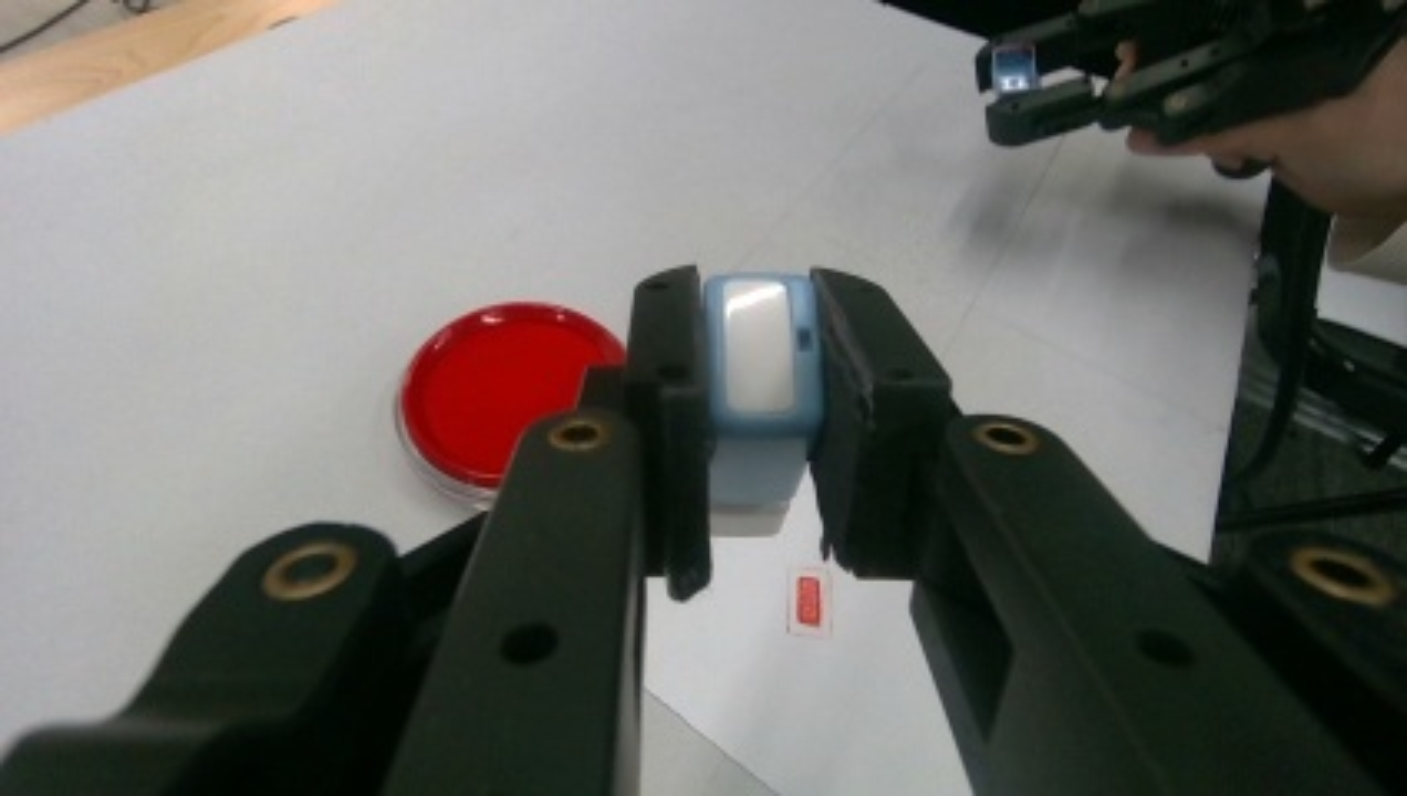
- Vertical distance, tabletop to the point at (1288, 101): 3.4 in.
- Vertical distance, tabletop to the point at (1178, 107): 3.2 in.
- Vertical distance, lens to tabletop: 8.1 in.
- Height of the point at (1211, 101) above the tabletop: 3.3 in.
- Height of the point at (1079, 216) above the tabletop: 0.0 in.
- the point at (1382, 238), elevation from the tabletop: 1.4 in.
